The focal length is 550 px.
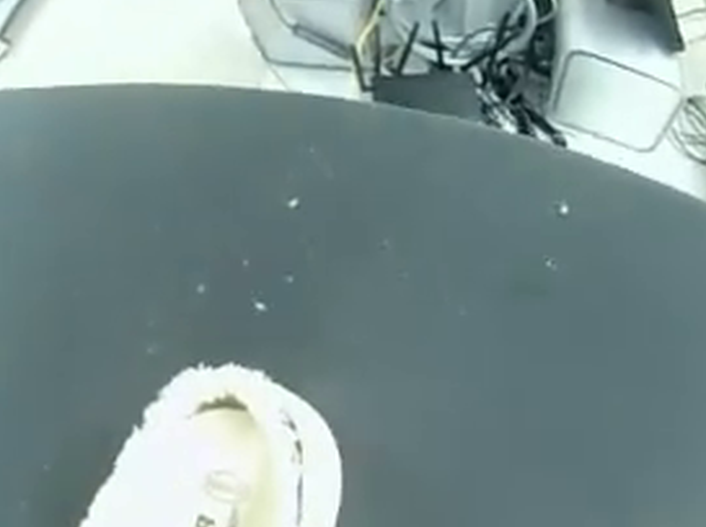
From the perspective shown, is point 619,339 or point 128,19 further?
point 128,19

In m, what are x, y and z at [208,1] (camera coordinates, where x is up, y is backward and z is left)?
(0.732, -1.339, 0.331)

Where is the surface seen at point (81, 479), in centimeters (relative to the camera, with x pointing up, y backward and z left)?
(-9.9, -21.7, 12.5)

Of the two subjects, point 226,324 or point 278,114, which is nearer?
point 226,324

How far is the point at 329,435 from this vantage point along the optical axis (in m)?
0.21

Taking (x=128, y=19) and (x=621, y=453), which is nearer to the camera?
(x=621, y=453)

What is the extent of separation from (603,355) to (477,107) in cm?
83.8

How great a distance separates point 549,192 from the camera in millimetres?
245

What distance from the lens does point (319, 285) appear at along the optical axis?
0.782 feet

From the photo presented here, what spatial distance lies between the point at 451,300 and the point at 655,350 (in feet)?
0.32

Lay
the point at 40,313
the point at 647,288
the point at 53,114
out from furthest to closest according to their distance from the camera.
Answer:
1. the point at 53,114
2. the point at 40,313
3. the point at 647,288

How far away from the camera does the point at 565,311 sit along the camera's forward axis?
0.739 ft

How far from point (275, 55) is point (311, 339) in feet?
3.15

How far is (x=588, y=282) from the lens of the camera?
22.9cm

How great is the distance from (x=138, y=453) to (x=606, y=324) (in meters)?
0.20

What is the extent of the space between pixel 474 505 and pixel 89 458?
0.575ft

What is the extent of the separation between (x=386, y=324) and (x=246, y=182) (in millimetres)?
96

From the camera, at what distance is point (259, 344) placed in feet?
0.76

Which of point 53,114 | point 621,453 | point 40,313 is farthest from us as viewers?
point 53,114

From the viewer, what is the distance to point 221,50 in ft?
4.14

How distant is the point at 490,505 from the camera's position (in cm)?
20.0

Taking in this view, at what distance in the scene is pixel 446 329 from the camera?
22.7 cm

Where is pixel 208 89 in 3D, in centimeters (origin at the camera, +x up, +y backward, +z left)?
(9.9, -28.5, 7.3)
